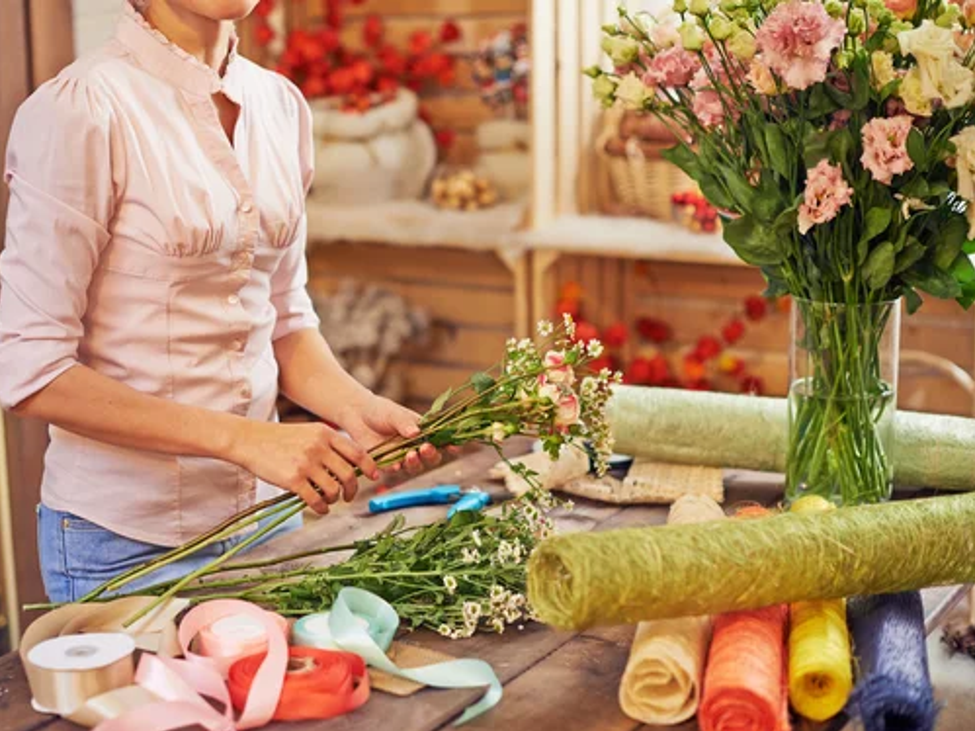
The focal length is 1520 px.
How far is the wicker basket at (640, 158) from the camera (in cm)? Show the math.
Edges: (646, 114), (646, 217)
Actual span ≈ 26.0 cm
Span in pixels = 217 - 114 = 103 px
Distance = focal length × actual span / span in pixels = 1520 × 26.0 / 103 = 383.7 cm
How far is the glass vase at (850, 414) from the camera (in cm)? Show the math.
Edges: (846, 303), (838, 506)
Actual span ≈ 23.5 cm
Span in pixels = √((846 - 838)² + (506 - 303)²) = 203 px
Distance = focal length × actual span / span in pixels = 1520 × 23.5 / 203 = 176.0 cm
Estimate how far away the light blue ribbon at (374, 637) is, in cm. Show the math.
Edges: (307, 614), (491, 708)
Actual span ≈ 18.7 cm
Span in pixels = √((491 - 307)² + (708 - 614)²) = 207 px
Distance = focal length × actual span / span in pixels = 1520 × 18.7 / 207 = 137.3 cm
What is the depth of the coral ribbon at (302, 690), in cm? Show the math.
Edges: (228, 688), (369, 679)
Actual span ≈ 12.0 cm
Span in pixels = √((369 - 228)² + (688 - 679)²) = 141 px
Distance = focal length × actual span / span in pixels = 1520 × 12.0 / 141 = 129.4 cm
